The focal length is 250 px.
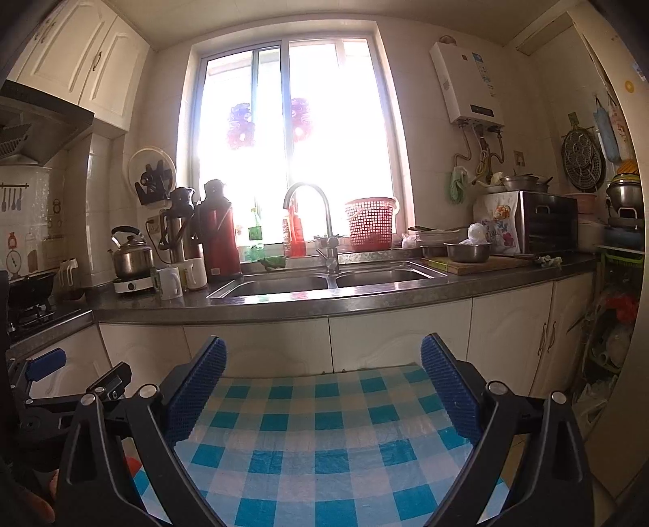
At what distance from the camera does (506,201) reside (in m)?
0.808

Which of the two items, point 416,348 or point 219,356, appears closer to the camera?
point 219,356

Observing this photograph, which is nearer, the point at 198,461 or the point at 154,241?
the point at 198,461

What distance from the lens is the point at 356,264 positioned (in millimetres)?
1076

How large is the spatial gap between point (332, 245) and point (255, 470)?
0.794 metres

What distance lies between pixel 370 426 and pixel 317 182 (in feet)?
3.544

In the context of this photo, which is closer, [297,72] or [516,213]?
[516,213]

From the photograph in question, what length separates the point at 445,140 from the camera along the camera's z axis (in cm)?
102.9

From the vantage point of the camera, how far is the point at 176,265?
794 mm

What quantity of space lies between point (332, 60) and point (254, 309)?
1.438m

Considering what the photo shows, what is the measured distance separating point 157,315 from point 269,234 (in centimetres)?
71.3

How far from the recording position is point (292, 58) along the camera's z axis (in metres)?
1.089

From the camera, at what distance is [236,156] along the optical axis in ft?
3.816

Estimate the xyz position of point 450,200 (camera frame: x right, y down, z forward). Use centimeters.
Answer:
(59.8, -33.3, 107.0)

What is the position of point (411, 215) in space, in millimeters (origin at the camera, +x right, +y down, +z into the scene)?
(402, -251, 1118)

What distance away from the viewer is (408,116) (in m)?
1.015

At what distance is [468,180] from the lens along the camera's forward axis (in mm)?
973
